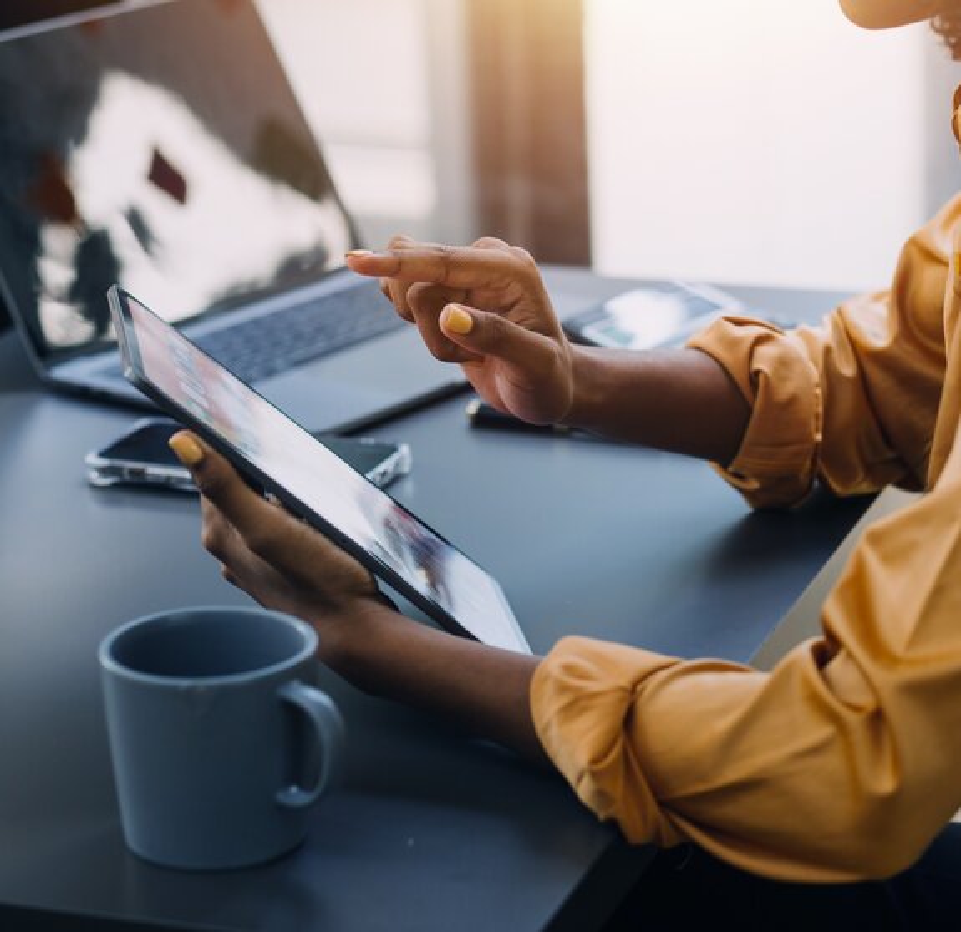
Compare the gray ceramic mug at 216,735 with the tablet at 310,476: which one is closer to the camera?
the gray ceramic mug
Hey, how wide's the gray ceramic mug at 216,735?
8.4 centimeters
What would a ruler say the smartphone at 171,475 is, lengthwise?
16.2 centimeters
